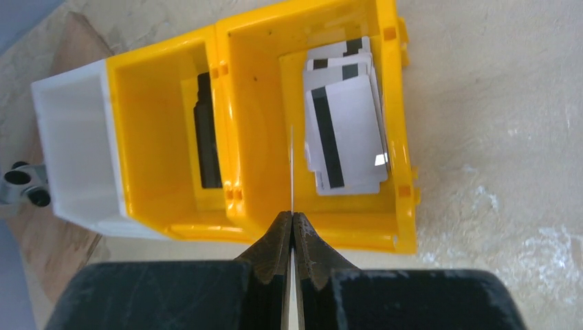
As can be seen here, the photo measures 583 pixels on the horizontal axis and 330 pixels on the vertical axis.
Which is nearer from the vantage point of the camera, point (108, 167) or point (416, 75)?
point (416, 75)

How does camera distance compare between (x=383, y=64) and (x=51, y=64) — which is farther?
(x=51, y=64)

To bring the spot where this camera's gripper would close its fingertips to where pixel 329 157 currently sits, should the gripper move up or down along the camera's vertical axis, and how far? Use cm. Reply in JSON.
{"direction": "up", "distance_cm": 3.6}

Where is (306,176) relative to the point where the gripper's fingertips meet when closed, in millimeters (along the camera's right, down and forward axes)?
(11, -20, 119)

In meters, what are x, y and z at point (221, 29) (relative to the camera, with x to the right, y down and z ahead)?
(-0.051, -0.094, 0.200)

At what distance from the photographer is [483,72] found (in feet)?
0.688

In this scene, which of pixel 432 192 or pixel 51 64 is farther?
pixel 51 64

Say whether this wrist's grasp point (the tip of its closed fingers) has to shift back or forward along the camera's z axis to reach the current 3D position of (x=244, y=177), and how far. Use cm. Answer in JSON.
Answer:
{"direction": "forward", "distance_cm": 6.1}

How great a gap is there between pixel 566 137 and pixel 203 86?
292mm

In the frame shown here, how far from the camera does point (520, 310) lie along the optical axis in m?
0.216

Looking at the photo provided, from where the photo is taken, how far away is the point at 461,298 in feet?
0.101

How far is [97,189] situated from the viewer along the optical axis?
0.353m

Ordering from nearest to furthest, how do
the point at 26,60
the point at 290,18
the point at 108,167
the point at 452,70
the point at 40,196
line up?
the point at 290,18, the point at 452,70, the point at 108,167, the point at 40,196, the point at 26,60

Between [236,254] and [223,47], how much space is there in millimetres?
222

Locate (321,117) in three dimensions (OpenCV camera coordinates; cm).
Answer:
(2.0, -4.2, 24.2)

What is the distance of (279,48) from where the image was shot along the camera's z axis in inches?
9.37

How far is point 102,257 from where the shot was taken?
0.454 metres

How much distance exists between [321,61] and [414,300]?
0.758 ft

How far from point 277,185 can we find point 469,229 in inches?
6.01

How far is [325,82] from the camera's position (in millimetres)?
236

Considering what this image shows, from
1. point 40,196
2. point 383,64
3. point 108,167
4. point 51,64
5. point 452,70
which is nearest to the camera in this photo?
point 383,64

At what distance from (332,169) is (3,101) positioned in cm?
64.5

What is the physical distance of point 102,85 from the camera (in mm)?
261

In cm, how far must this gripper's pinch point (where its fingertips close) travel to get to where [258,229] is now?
8.5

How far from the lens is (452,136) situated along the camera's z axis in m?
0.223

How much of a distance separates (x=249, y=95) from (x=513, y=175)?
19.7cm

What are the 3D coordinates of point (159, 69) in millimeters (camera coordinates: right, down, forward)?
(-122, -88, 261)
